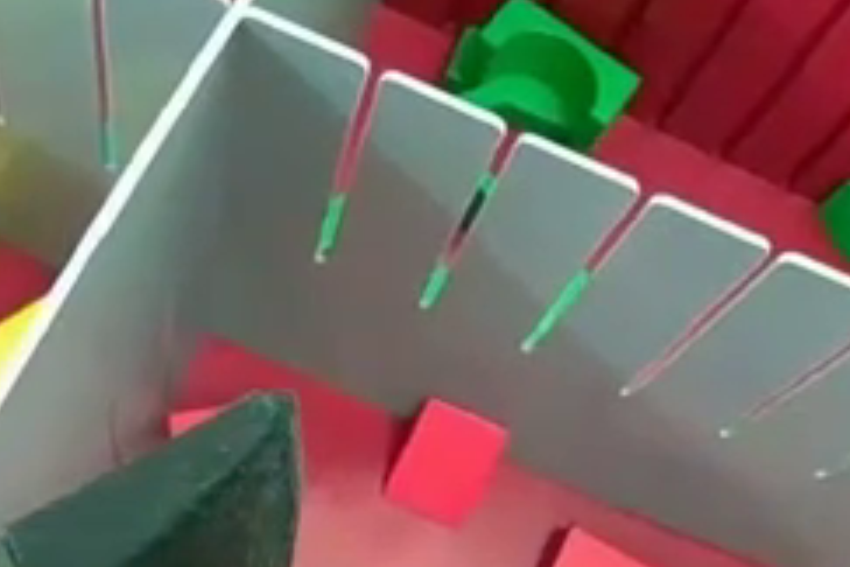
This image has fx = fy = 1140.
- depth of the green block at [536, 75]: 45cm.
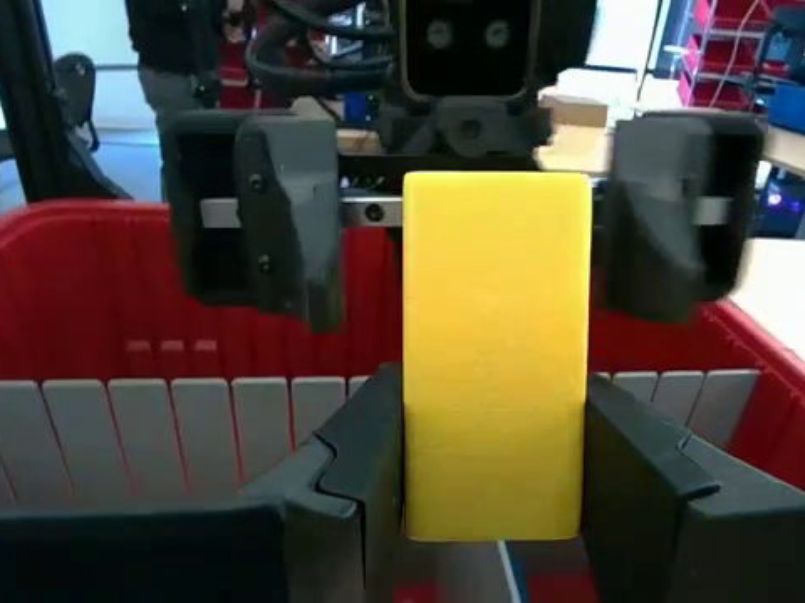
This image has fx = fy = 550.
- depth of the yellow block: 9cm.
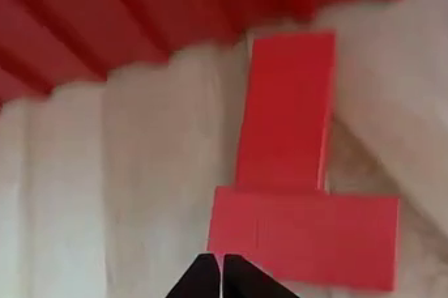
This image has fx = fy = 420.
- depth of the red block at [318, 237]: 13cm.
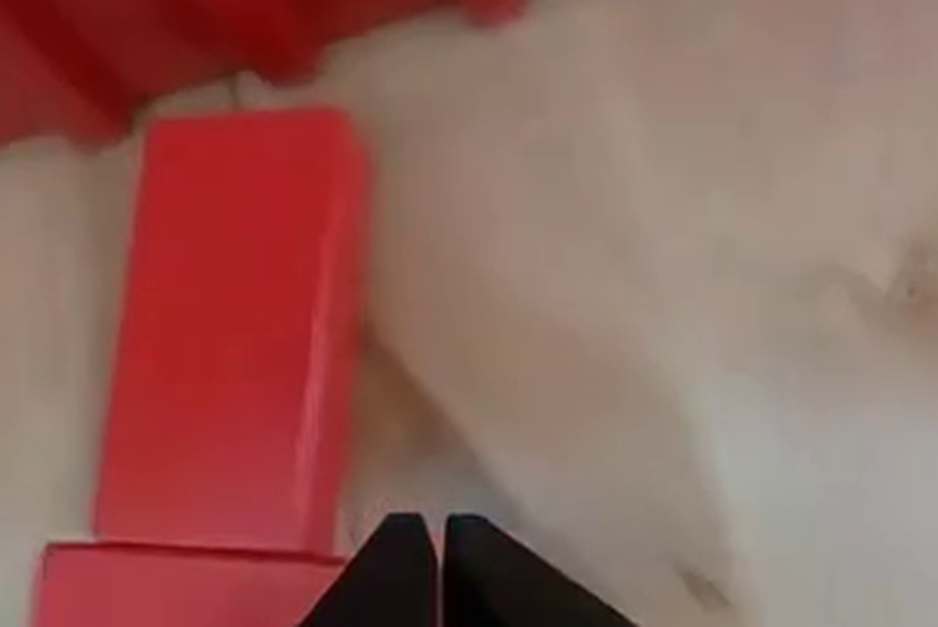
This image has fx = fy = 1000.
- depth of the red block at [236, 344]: 13cm.
